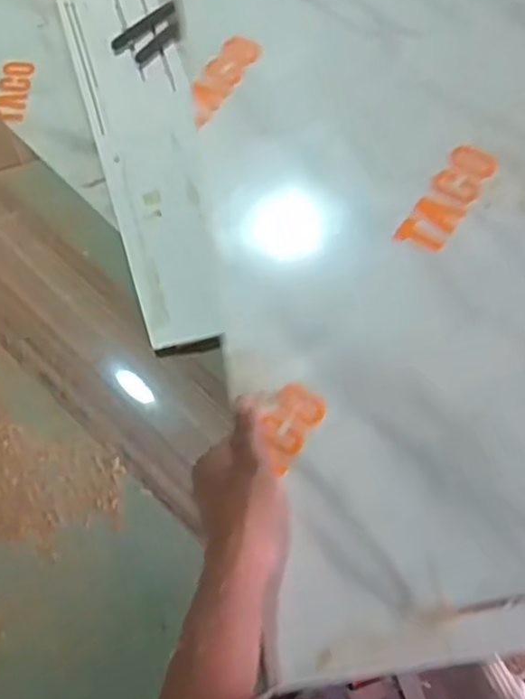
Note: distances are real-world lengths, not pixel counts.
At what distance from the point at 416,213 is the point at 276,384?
0.198 m

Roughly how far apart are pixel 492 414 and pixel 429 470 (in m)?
0.067

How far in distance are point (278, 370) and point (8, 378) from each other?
1.106ft

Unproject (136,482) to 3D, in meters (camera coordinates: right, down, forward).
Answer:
(-0.124, 0.135, 0.706)

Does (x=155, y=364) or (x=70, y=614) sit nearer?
(x=70, y=614)

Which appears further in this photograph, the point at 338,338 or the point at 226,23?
the point at 226,23

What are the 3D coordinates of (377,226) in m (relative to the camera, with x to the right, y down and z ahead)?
(0.106, -0.111, 0.630)

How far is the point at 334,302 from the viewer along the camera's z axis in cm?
59.7

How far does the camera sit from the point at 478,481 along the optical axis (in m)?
0.531

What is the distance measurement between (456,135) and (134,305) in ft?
1.279

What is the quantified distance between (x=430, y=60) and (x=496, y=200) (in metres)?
0.162

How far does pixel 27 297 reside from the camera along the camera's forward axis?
32.14 inches

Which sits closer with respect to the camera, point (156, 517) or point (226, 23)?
point (156, 517)

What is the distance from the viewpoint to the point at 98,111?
3.124 ft

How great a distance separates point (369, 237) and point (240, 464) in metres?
0.238

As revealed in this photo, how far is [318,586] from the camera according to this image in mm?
528

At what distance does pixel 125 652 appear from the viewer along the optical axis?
0.660 m

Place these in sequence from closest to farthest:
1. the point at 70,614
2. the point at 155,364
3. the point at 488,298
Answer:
1. the point at 488,298
2. the point at 70,614
3. the point at 155,364

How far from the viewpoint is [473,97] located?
0.644 m

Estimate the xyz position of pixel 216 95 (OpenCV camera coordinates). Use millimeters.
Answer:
(-44, -260, 726)

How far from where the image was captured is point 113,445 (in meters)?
0.725

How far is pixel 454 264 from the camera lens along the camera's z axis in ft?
1.948

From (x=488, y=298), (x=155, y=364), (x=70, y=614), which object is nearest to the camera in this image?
(x=488, y=298)
